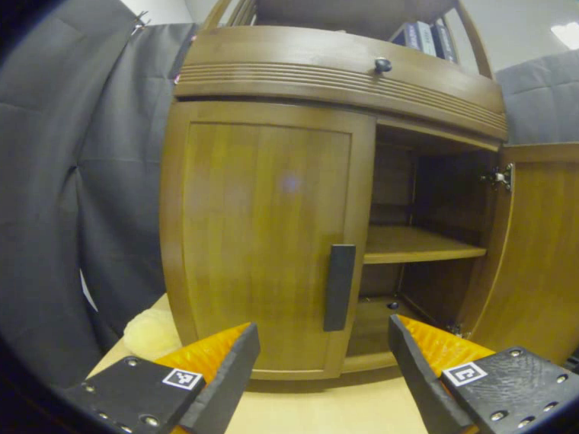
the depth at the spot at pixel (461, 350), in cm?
The spot at pixel (461, 350) sits about 7.9 centimetres away.
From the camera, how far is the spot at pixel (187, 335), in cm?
Depth: 24.8 centimetres.
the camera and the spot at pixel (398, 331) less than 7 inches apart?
Yes
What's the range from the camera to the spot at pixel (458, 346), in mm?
84 millimetres, roughly.
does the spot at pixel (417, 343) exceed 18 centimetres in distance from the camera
No
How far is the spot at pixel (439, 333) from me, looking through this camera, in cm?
Estimated at 10.0 centimetres.
